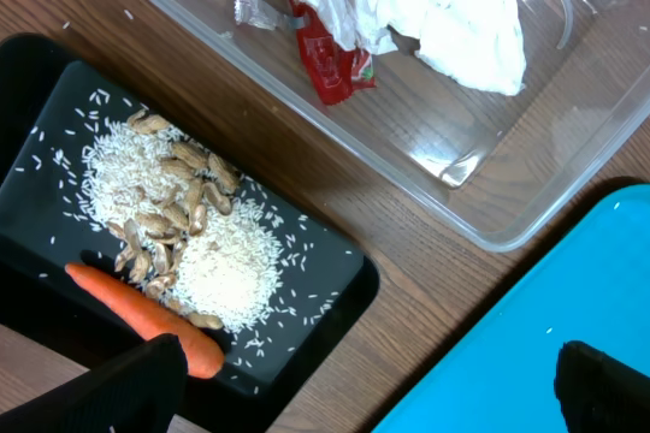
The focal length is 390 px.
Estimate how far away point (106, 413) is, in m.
0.07
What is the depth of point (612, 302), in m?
0.33
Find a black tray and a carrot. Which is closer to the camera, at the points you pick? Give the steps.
Black tray: at (42, 83), depth ≈ 25.6 cm
Carrot: at (145, 314), depth ≈ 29.2 cm
Compare the depths: 25.6 < 29.2
Closer: black tray
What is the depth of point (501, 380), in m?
0.34
